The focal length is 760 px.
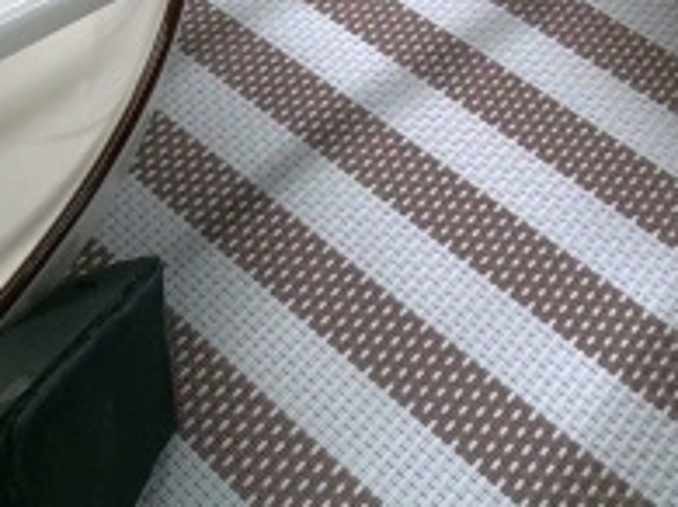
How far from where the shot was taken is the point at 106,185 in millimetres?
77

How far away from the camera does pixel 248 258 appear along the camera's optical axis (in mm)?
113

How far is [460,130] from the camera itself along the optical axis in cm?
12.2

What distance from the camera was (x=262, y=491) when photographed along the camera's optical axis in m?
0.097

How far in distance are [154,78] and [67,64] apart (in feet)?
0.131

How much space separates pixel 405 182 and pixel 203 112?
36 mm

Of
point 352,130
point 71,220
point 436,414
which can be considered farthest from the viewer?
point 352,130

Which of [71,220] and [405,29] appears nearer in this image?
[71,220]

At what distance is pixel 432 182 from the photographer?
4.64 inches

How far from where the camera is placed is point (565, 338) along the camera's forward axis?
104mm

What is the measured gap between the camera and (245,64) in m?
0.132

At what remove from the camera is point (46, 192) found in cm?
10.9

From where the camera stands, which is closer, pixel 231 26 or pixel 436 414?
pixel 436 414

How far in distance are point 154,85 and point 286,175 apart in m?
0.035

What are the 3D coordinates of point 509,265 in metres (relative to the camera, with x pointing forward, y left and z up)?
(0.110, -0.025, -0.002)

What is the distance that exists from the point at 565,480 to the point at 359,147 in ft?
0.195

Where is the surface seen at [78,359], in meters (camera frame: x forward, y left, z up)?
(0.069, 0.023, -0.009)

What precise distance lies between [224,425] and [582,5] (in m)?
0.096

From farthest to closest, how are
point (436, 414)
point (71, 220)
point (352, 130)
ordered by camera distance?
point (352, 130), point (436, 414), point (71, 220)

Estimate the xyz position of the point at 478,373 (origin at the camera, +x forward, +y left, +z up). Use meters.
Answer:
(0.102, -0.019, -0.016)

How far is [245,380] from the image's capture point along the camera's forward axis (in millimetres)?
104

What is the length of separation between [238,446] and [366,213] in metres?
0.039

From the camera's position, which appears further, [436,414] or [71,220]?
[436,414]
